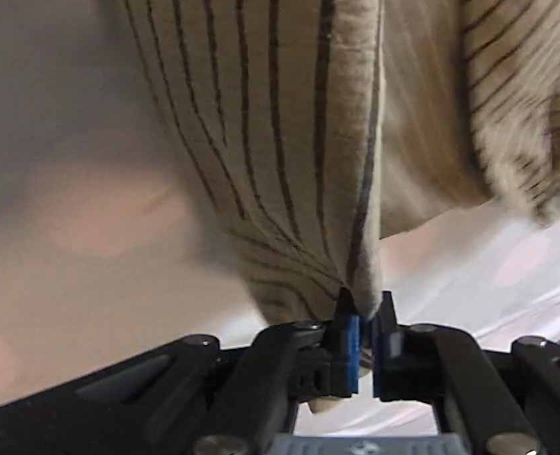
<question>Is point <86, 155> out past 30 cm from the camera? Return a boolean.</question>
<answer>false</answer>
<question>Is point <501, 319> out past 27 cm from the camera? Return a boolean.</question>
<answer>true</answer>
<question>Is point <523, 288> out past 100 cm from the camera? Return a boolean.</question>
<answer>false</answer>
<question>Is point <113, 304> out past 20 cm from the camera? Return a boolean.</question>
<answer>true</answer>
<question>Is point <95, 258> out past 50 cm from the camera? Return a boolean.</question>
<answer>false</answer>
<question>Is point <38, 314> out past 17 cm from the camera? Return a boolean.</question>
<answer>true</answer>
